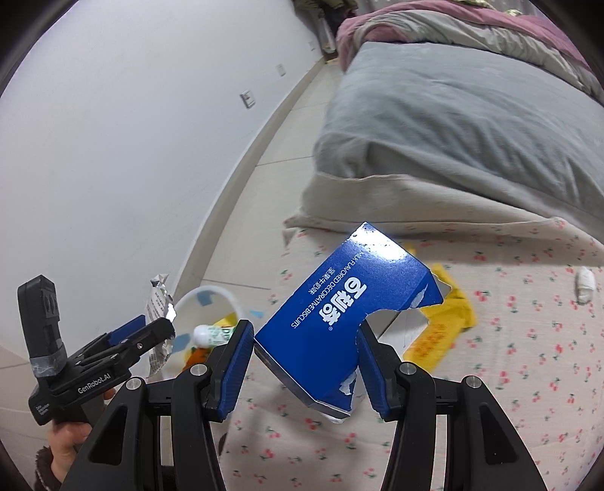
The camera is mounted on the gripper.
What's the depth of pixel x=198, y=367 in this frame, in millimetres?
About 73 millimetres.
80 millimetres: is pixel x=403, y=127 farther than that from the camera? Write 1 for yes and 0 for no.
1
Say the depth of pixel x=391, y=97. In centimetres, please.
About 17.6 centimetres.
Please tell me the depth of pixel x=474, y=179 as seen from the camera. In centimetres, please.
About 16.5 centimetres.
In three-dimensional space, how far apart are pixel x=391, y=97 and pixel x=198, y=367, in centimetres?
About 26.3 centimetres.
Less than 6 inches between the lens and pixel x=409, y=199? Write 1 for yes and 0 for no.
0
